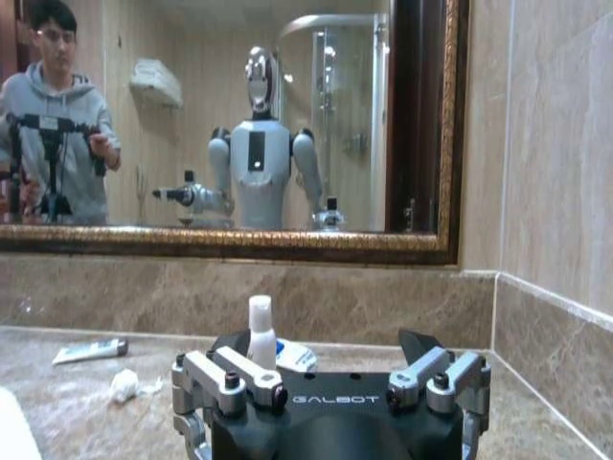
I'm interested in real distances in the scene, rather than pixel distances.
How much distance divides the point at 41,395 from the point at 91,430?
13.6 cm

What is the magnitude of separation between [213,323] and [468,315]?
1.740 feet

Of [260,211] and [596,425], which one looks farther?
[260,211]

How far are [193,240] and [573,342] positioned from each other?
0.646 metres

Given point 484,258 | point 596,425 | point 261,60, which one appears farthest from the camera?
point 261,60

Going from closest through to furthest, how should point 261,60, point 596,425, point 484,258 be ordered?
point 596,425, point 484,258, point 261,60

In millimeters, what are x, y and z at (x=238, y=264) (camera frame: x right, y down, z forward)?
(-154, 44, 667)

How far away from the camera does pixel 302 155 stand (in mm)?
1520

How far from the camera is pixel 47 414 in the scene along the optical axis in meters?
0.427

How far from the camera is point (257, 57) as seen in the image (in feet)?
4.690

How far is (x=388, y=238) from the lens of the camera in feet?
1.998

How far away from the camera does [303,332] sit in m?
0.667

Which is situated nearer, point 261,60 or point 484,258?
point 484,258

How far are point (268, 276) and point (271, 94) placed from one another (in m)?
0.999

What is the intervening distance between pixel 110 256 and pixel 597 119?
0.860 meters

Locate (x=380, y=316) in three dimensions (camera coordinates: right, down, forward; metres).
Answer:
(0.144, 0.121, 0.638)

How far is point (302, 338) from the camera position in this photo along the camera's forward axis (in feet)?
2.188

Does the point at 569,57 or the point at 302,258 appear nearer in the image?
the point at 569,57

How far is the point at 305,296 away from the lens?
0.663 meters

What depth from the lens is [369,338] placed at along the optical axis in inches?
25.43

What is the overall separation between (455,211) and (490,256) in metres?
0.102

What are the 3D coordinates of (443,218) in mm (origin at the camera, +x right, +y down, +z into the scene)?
(275, -29, 640)

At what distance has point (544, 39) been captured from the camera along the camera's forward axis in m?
0.468
